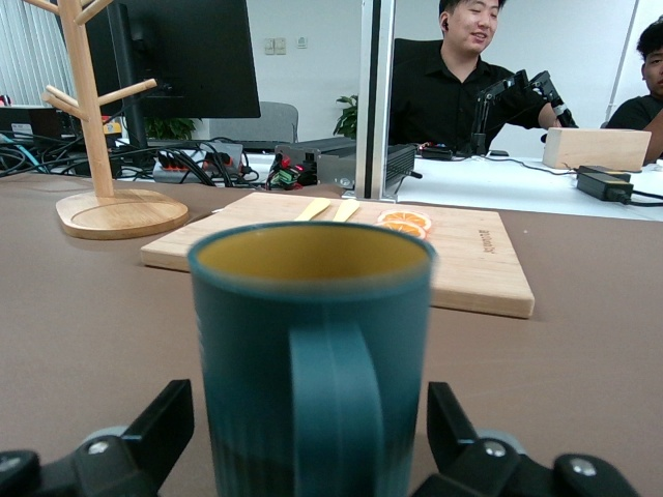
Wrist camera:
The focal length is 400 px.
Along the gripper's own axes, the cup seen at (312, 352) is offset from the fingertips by 0.5 cm right, 4.5 cm up and 6.6 cm back.
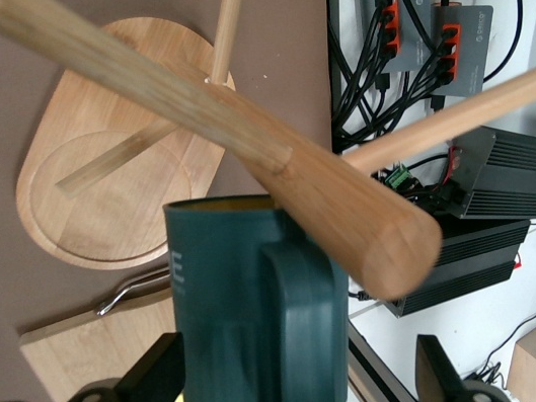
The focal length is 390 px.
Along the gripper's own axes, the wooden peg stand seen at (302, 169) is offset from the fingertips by 0.4 cm right, 7.8 cm up and 4.3 cm back.
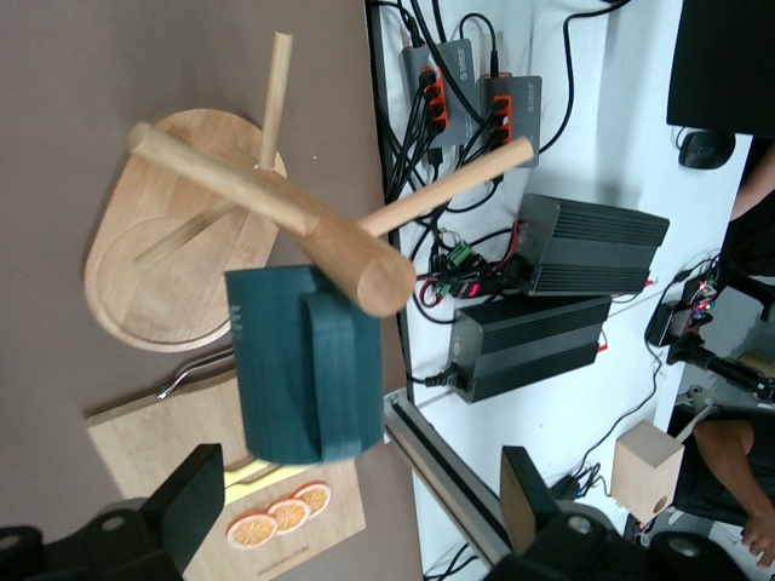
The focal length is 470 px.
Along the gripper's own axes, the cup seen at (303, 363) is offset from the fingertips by 2.9 cm left, 2.8 cm up and 4.8 cm forward.
